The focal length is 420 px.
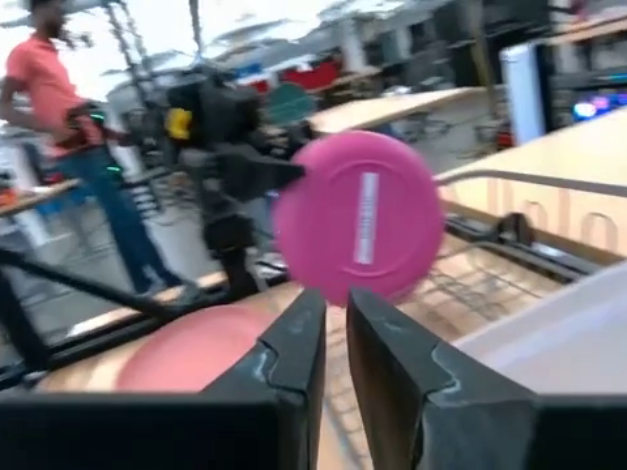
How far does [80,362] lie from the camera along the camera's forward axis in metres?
0.689

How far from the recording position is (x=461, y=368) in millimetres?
64

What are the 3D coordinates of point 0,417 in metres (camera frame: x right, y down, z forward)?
(-0.026, 0.015, 0.034)

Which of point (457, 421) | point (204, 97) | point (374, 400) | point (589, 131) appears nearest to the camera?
point (457, 421)

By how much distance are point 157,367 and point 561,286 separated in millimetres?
502

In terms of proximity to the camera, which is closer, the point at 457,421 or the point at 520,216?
the point at 457,421

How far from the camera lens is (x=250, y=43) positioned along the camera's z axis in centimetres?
440.1

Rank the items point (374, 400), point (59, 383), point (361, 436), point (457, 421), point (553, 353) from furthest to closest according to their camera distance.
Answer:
1. point (59, 383)
2. point (361, 436)
3. point (553, 353)
4. point (374, 400)
5. point (457, 421)

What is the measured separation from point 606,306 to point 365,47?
5015 millimetres

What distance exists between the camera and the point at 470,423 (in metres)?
0.049

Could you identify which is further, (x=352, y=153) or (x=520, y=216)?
(x=520, y=216)

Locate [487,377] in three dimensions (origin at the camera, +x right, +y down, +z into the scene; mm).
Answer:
(25, 20, 61)

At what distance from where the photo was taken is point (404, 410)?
7.0 centimetres

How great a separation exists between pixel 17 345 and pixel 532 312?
0.746 meters

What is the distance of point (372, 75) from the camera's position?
4.828 meters

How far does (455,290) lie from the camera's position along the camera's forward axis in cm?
55.3

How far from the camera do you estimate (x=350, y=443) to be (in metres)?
0.379

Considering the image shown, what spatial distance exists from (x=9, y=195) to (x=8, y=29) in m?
1.548

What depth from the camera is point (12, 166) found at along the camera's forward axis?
11.153 feet

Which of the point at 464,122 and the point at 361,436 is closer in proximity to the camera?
the point at 361,436

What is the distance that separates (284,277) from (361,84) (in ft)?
14.695

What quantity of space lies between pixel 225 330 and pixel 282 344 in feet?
1.705

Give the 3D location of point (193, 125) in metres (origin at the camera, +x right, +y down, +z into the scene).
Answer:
(-0.143, -0.130, 0.497)
